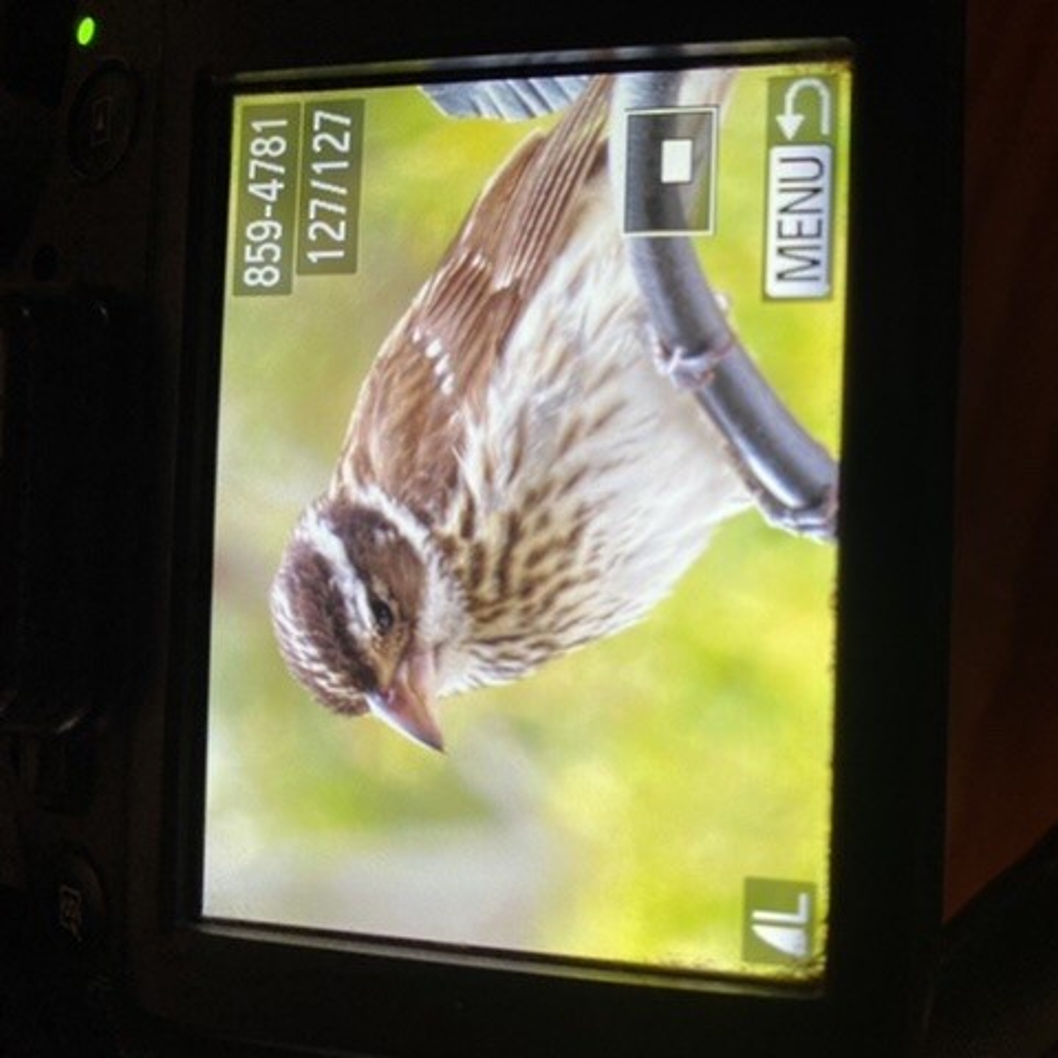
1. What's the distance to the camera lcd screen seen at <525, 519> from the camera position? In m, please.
0.154 meters
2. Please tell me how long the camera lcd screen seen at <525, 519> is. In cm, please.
6.2 centimeters
